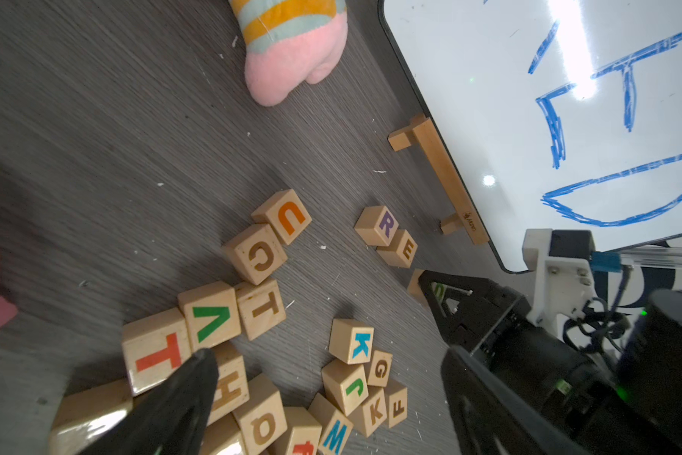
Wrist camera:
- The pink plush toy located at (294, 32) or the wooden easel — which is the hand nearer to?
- The pink plush toy.
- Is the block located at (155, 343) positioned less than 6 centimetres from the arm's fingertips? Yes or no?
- No.
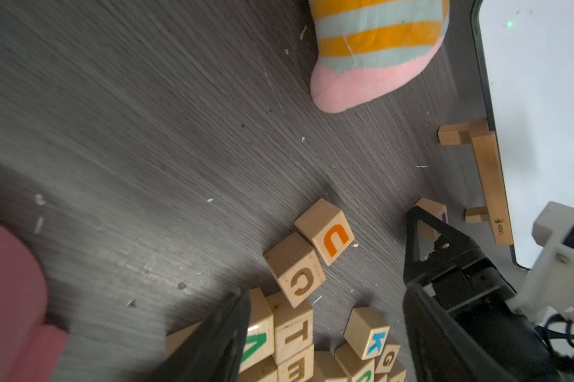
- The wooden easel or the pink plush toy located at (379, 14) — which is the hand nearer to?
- The pink plush toy.
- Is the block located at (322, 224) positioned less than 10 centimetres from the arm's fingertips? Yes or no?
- Yes.
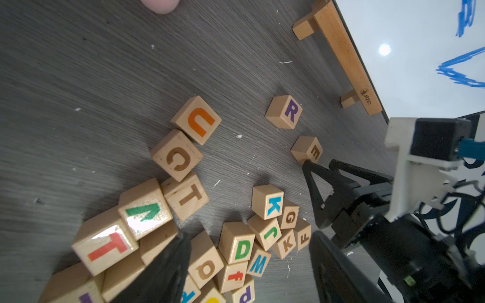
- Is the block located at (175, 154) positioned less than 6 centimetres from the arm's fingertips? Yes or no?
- No.
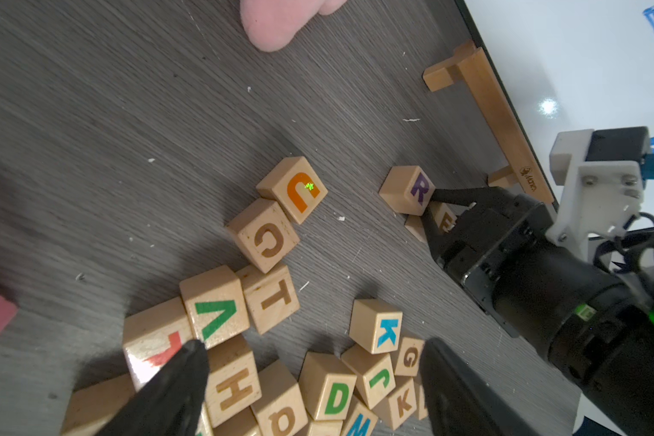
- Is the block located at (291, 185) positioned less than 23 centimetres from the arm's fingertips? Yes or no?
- Yes.
